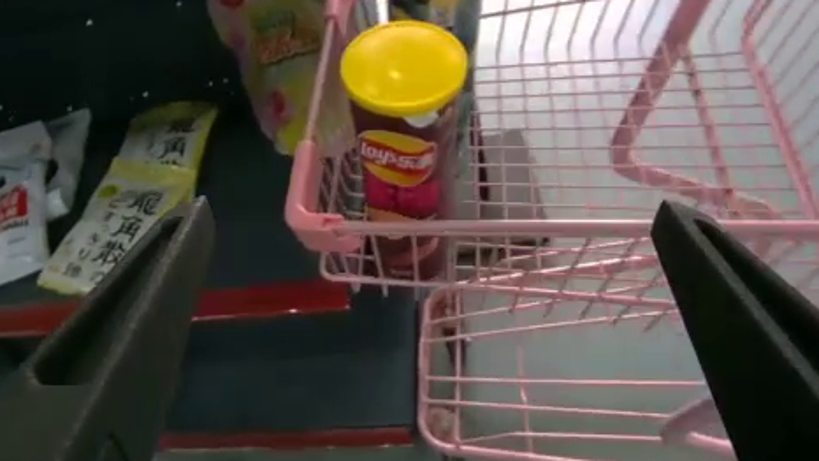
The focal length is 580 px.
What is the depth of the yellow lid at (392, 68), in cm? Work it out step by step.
Physical size ≈ 6.8 cm
Opposite edges: (341, 68), (466, 68)
Size in pixels = 466 − 341 = 125 px
Depth = focal length × physical size ÷ size in pixels = 580 × 6.8 ÷ 125 = 31.6 cm
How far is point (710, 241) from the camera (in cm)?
10.3
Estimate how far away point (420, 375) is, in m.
0.936
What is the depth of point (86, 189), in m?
0.764
